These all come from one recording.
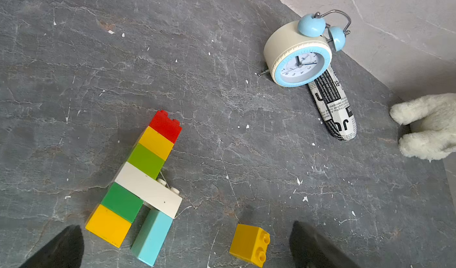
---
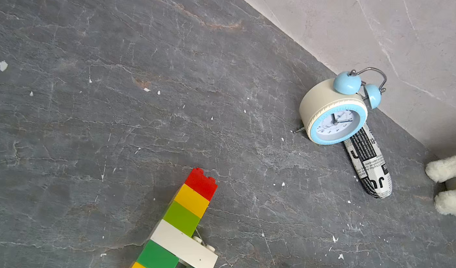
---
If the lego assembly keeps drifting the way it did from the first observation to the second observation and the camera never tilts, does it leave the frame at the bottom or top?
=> Bottom.
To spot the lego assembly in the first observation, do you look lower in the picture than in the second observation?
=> No.
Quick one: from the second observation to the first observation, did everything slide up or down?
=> Up.
